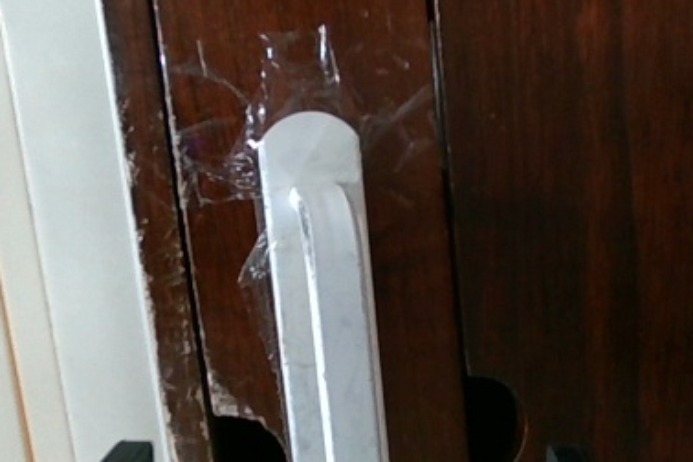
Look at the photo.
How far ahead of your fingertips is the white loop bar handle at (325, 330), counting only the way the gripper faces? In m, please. Along the tool axis, the white loop bar handle at (325, 330) sits beyond the tool tip by 0.026 m.
